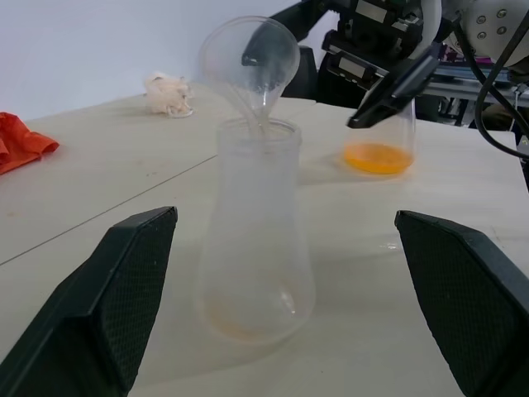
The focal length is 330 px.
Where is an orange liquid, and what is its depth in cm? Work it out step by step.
Pixel: (372, 157)
Endpoints: (343, 154), (412, 162)
Size in the image = √((412 − 343)² + (162 − 154)²) = 69 px
True size ≈ 9.2 cm
Distance from the camera = focal length × true size ÷ size in the image = 330 × 9.2 ÷ 69 = 44.0 cm
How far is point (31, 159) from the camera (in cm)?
43.2
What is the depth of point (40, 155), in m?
0.45
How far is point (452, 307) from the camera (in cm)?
7.3
